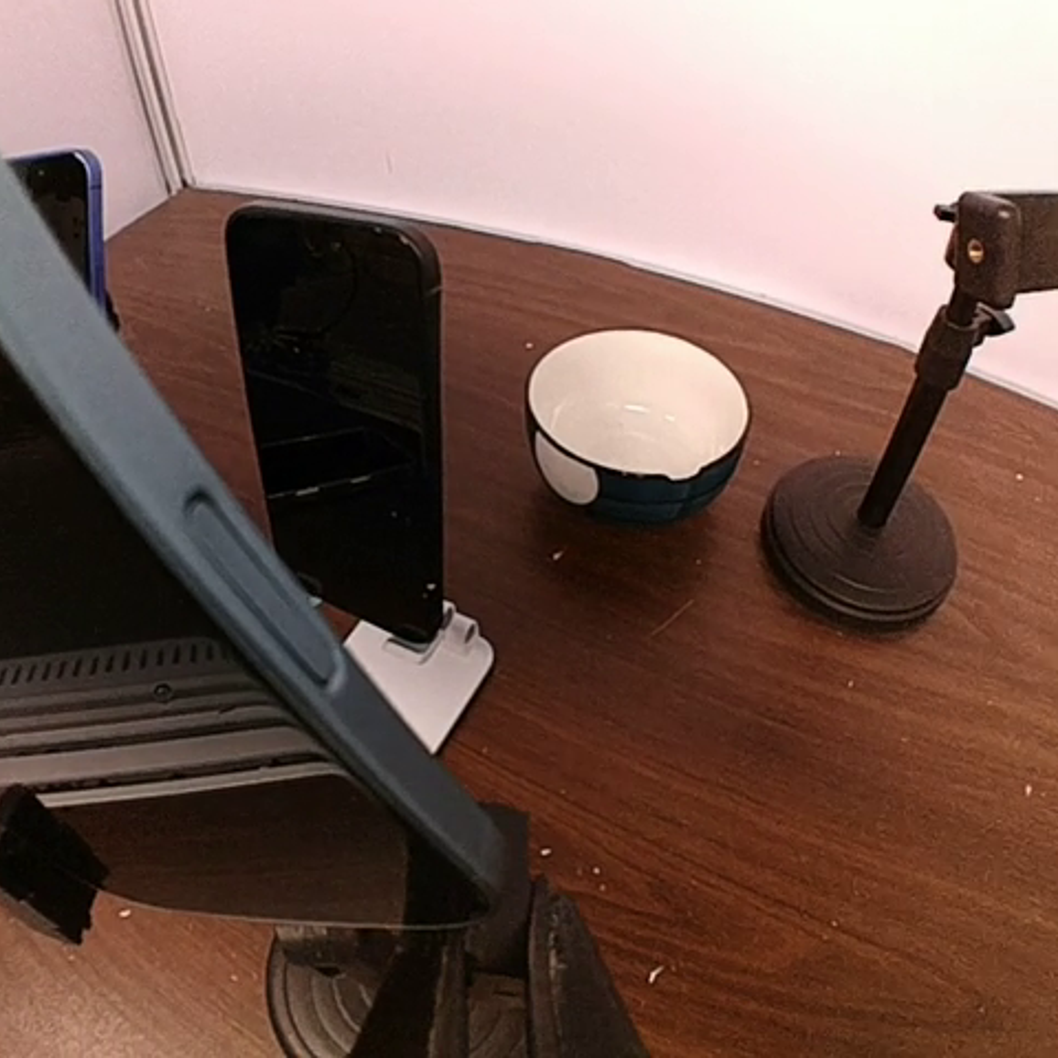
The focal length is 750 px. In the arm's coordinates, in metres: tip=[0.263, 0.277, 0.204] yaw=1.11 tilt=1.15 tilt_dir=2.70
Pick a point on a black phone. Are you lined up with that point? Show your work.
Black phone: pixel (333, 287)
Where the gripper would land, going straight down: (497, 923)
Error right in the image ≈ -0.039 m
Error up in the image ≈ 0.154 m
Image right, in the arm's axes = (cos(yaw), sin(yaw)) = (cos(1.11), sin(1.11)) = (0.445, 0.896)
Image up, in the arm's axes = (-sin(yaw), cos(yaw)) = (-0.896, 0.445)
Move = error right · image right + error up · image up = -0.039 · (0.445, 0.896) + 0.154 · (-0.896, 0.445) = (-0.155, 0.034) m
Target = tip + move = (0.263, 0.277) + (-0.155, 0.034) = (0.108, 0.311) m
Distance to move = √((-0.155)² + 0.034²) = 0.159 m
Lined up (within 0.02 m)? 0.159 ≥ 0.02, so no
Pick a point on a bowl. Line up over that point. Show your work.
Bowl: pixel (638, 417)
Where the gripper would land, going straight down: (497, 923)
Error right in the image ≈ 0.075 m
Error up in the image ≈ 0.295 m
Image right, in the arm's axes = (cos(yaw), sin(yaw)) = (cos(1.11), sin(1.11)) = (0.445, 0.896)
Image up, in the arm's axes = (-sin(yaw), cos(yaw)) = (-0.896, 0.445)
Move = error right · image right + error up · image up = 0.075 · (0.445, 0.896) + 0.295 · (-0.896, 0.445) = (-0.231, 0.198) m
Target = tip + move = (0.263, 0.277) + (-0.231, 0.198) = (0.032, 0.475) m
Distance to move = √((-0.231)² + 0.198²) = 0.304 m
Lined up before the move (within 0.02 m)? 0.304 ≥ 0.02, so no
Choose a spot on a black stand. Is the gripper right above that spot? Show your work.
Black stand: pixel (858, 541)
Where the gripper would land, going straight down: (497, 923)
Error right in the image ≈ 0.179 m
Error up in the image ≈ 0.205 m
Image right, in the arm's axes = (cos(yaw), sin(yaw)) = (cos(1.11), sin(1.11)) = (0.445, 0.896)
Image up, in the arm's axes = (-sin(yaw), cos(yaw)) = (-0.896, 0.445)
Move = error right · image right + error up · image up = 0.179 · (0.445, 0.896) + 0.205 · (-0.896, 0.445) = (-0.104, 0.252) m
Target = tip + move = (0.263, 0.277) + (-0.104, 0.252) = (0.159, 0.529) m
Distance to move = √((-0.104)² + 0.252²) = 0.273 m
Lined up (within 0.02 m)? 0.273 ≥ 0.02, so no
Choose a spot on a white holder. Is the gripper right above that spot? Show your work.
White holder: pixel (433, 682)
Where the gripper would land, going straight down: (497, 923)
Error right in the image ≈ -0.037 m
Error up in the image ≈ 0.148 m
Image right, in the arm's axes = (cos(yaw), sin(yaw)) = (cos(1.11), sin(1.11)) = (0.445, 0.896)
Image up, in the arm's axes = (-sin(yaw), cos(yaw)) = (-0.896, 0.445)
Move = error right · image right + error up · image up = -0.037 · (0.445, 0.896) + 0.148 · (-0.896, 0.445) = (-0.149, 0.033) m
Target = tip + move = (0.263, 0.277) + (-0.149, 0.033) = (0.114, 0.310) m
Distance to move = √((-0.149)² + 0.033²) = 0.153 m
Lined up (within 0.02 m)? 0.153 ≥ 0.02, so no
